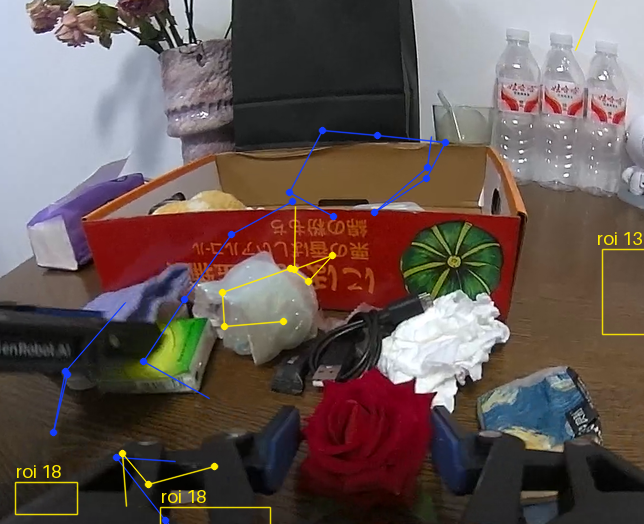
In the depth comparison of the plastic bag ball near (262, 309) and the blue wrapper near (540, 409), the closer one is the blue wrapper.
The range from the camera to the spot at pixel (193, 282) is 29.6cm.
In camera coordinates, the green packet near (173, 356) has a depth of 21.0cm.
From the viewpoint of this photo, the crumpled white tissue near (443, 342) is 18.4cm away.
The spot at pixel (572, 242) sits 34.8cm from the camera.
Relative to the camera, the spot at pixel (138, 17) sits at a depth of 56.1cm.
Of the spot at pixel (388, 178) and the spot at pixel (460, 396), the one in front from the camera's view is the spot at pixel (460, 396).
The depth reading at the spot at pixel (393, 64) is 47.0cm.
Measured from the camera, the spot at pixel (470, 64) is 53.9cm away.
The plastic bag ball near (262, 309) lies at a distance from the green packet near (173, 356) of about 5.8cm.
